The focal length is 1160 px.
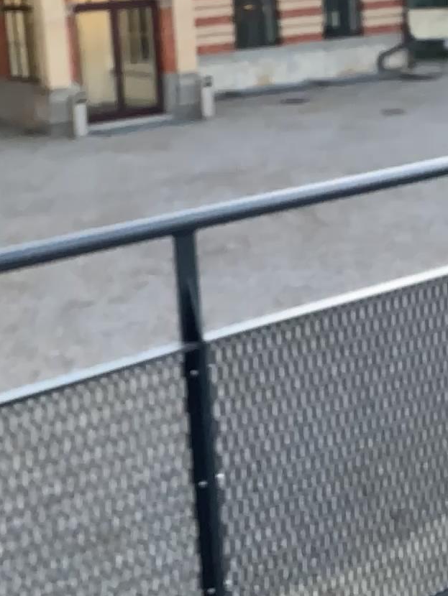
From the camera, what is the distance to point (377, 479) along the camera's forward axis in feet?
7.32

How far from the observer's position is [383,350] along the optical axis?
2177mm

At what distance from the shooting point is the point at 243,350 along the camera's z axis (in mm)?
1981

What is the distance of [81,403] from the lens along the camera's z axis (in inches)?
71.4

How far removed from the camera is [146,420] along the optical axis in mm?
1900
